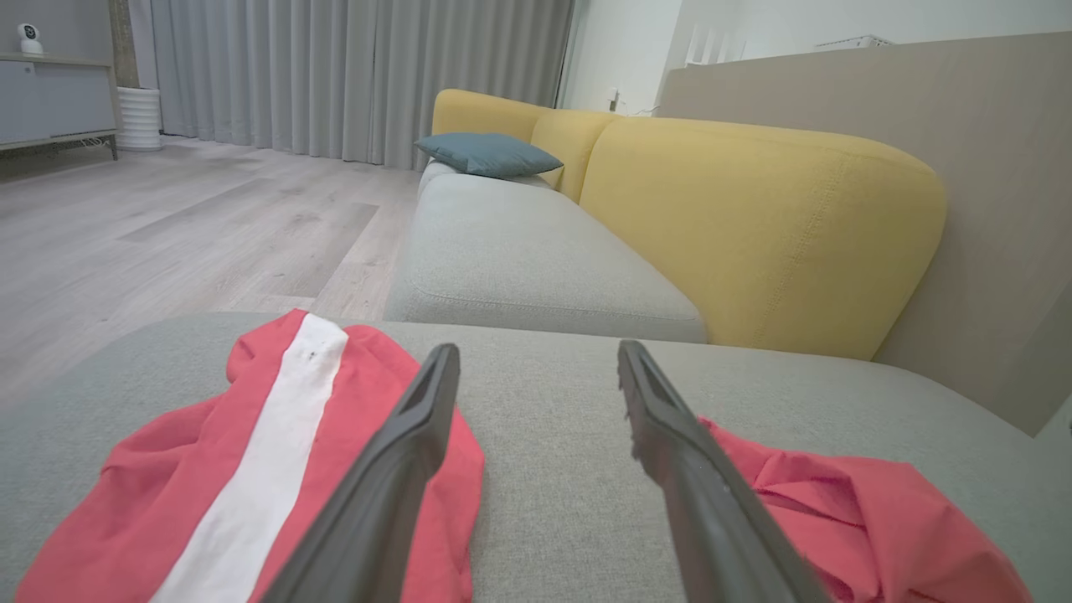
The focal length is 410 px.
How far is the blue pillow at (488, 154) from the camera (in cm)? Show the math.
Real size ≈ 53.9 cm
Edges: (428, 153), (553, 157)
Apparent size = sqrt((553 - 428)^2 + (157 - 153)^2) = 125 px
Depth = focal length * real size / apparent size = 410 * 53.9 / 125 = 176.8 cm
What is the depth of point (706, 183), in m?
0.860
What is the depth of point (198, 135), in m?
3.116
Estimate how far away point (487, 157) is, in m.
1.616
